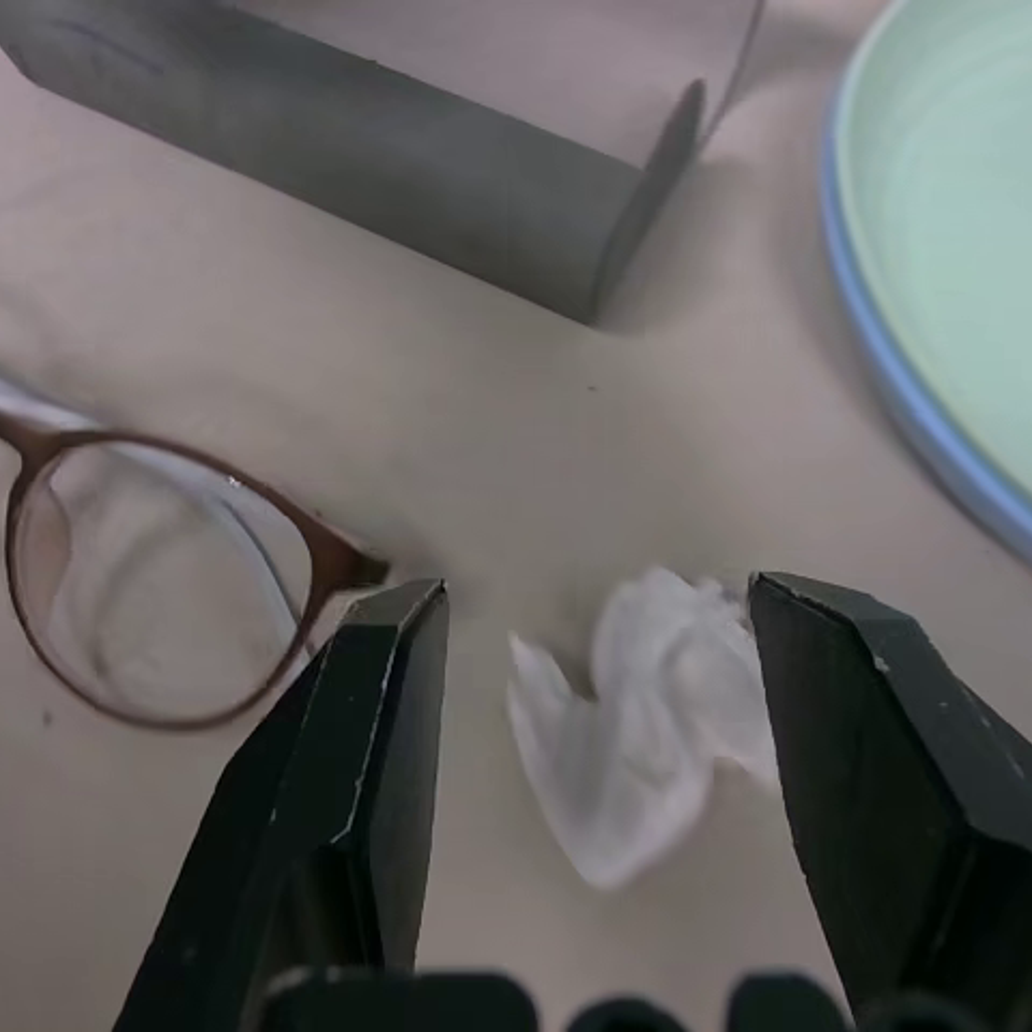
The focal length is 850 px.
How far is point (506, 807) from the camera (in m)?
0.140
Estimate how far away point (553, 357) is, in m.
0.174
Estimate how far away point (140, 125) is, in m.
0.185
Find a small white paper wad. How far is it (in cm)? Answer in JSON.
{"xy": [648, 721], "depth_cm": 14.6}
